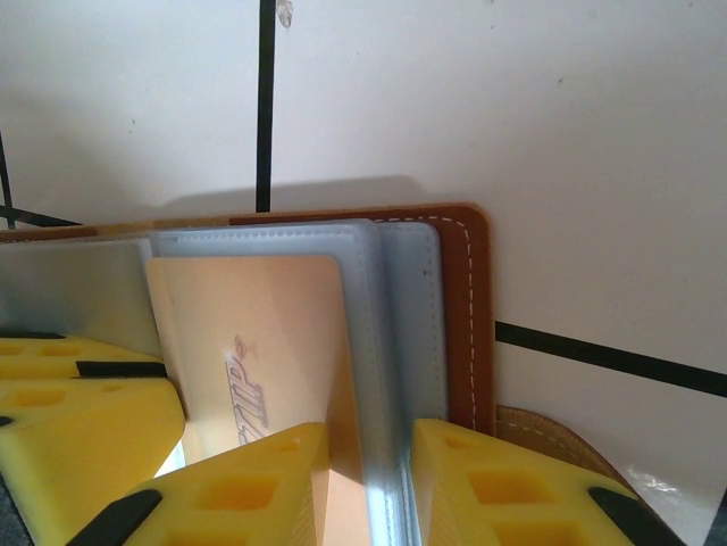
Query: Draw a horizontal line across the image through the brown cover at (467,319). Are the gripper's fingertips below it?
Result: Yep.
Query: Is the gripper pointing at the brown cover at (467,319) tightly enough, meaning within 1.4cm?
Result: nope
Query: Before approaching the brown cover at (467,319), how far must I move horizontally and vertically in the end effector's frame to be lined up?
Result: You'd move 1.8cm right and 2.6cm up.
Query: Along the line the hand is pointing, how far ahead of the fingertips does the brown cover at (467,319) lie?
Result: Approximately 0.7cm.
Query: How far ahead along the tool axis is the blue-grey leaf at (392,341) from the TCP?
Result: Around 0.9cm forward.
